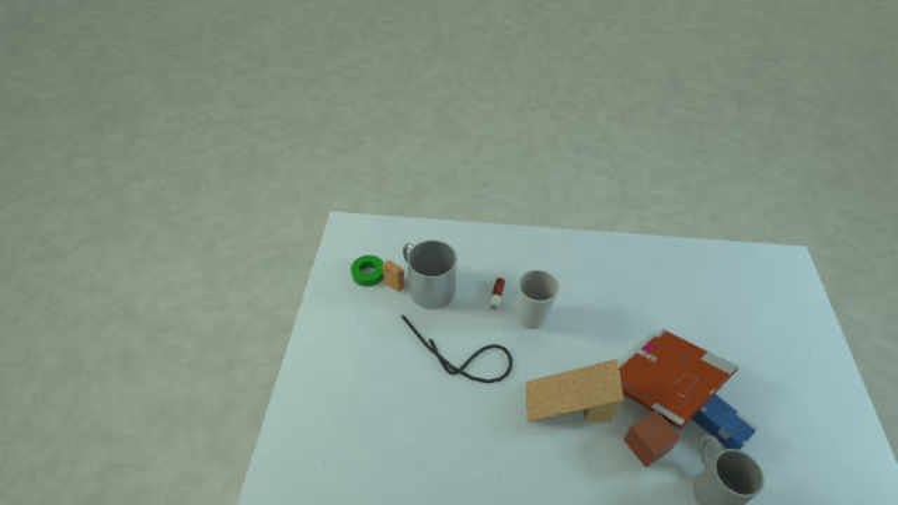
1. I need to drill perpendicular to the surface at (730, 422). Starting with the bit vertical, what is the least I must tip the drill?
Approx. 1°.
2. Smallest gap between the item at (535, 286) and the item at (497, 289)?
Approx. 3.8 cm.
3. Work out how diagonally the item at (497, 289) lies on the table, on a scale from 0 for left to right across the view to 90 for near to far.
Approx. 74°.
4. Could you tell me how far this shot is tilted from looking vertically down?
Approx. 41°.
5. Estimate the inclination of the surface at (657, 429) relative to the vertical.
Approx. 90°.
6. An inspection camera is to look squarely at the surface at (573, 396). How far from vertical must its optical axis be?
Approx. 34°.
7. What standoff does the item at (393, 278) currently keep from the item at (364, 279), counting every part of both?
Approx. 0.9 cm.
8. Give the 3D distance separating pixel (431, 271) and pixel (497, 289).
Approx. 13.6 cm.
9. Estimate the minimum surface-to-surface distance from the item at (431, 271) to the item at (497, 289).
Approx. 6.6 cm.
